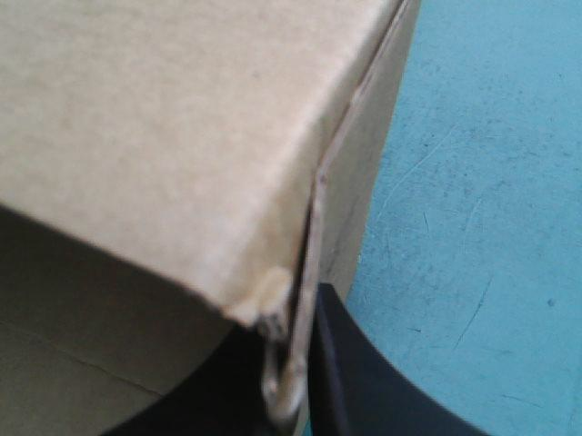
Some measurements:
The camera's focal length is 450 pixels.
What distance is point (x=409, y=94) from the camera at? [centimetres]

About 31.7 cm.

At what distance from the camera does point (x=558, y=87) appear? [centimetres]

About 31.7 cm.

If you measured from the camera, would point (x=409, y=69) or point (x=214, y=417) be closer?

Pretty sure it's point (x=214, y=417).

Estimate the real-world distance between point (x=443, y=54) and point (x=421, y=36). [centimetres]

Close to 2.3 cm.

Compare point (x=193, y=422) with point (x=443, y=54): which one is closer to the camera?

Point (x=193, y=422) is closest.

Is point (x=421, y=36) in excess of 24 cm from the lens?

yes

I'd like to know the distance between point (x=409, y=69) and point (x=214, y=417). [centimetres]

Just about 30.9 cm.

